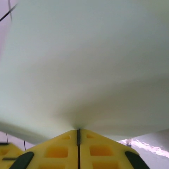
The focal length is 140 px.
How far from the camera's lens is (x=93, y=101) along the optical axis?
4.97 inches

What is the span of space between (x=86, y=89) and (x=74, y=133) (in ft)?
0.178

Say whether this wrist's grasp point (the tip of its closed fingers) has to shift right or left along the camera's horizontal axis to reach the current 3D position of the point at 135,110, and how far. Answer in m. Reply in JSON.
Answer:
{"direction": "right", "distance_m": 0.041}

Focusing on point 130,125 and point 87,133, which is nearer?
point 87,133

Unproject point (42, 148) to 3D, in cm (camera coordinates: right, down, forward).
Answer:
(-2.0, 3.1, 6.5)

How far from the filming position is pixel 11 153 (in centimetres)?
11.1

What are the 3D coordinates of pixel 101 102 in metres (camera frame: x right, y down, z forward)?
(0.014, 0.015, 0.122)

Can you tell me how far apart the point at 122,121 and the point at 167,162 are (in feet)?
0.123

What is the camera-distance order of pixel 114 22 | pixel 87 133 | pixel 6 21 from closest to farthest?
1. pixel 87 133
2. pixel 114 22
3. pixel 6 21

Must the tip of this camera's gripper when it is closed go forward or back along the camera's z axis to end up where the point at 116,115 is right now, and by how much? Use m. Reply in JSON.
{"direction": "forward", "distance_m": 0.023}

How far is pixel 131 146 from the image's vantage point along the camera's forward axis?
0.109m

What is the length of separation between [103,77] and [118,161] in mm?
72

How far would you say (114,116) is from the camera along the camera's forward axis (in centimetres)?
11.6

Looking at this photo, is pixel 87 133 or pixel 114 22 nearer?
pixel 87 133

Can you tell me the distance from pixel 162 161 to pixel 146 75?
2.29 inches

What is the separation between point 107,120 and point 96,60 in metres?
0.052

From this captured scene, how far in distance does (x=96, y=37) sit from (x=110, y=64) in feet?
0.088

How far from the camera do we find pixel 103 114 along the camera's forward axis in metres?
0.121

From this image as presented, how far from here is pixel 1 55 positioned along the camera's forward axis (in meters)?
0.276

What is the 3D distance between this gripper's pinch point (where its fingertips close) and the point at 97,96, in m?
0.042

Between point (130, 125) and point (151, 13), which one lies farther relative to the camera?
point (130, 125)

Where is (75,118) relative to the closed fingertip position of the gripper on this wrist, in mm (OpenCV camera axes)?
(-5, -3, 41)

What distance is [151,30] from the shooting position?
0.091 meters

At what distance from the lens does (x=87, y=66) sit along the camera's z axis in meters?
0.127

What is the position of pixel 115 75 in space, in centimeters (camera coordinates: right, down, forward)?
(2.4, -0.7, 11.2)

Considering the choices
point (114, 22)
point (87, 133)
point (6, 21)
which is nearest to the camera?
point (87, 133)

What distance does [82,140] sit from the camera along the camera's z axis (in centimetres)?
7.3
